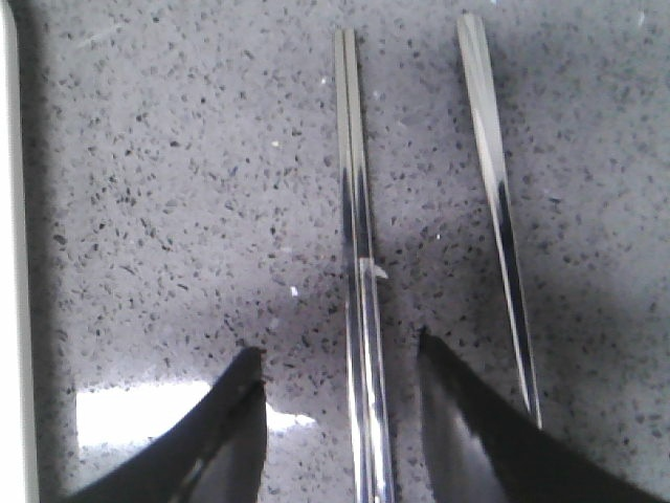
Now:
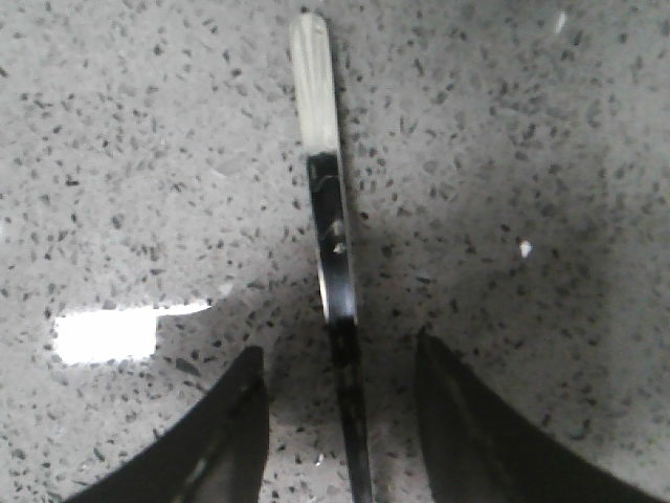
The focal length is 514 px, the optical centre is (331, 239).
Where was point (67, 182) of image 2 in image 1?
[292, 132]
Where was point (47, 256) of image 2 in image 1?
[275, 185]
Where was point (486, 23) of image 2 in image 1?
[590, 20]
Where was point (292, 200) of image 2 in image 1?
[456, 142]
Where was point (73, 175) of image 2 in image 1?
[297, 127]
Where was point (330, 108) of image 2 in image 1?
[485, 76]
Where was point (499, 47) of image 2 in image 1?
[601, 35]
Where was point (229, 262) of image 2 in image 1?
[409, 188]
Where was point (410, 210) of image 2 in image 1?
[543, 148]
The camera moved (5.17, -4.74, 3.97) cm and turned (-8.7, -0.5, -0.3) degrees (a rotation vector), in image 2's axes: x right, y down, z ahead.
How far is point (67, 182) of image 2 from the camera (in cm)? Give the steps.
In image 1: (292, 132)
Lens distortion: small
Corrected for the turn = (292, 132) rotated by (8.7, 0.5, 0.3) degrees = (296, 47)
Shift in x = 296 − 67 = 229 px
Pixels from centre = 296 − 331 = -35 px
Depth = (focal length × move right − pixels from centre × move ahead) ÷ shift = (514 × 5.17 − (-35) × 3.97) ÷ 229 = (2657.38 − (-138.95)) ÷ 229 = 2796.33 ÷ 229 = 12.2 cm
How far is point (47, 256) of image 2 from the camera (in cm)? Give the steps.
In image 1: (275, 185)
Lens distortion: small
Corrected for the turn = (275, 185) rotated by (8.7, 0.5, 0.3) degrees = (279, 104)
Shift in x = 279 − 47 = 232 px
Pixels from centre = 279 − 331 = -52 px
Depth = (focal length × move right − pixels from centre × move ahead) ÷ shift = (514 × 5.17 − (-52) × 3.97) ÷ 232 = (2657.38 − (-206.44)) ÷ 232 = 2863.82 ÷ 232 = 12.3 cm
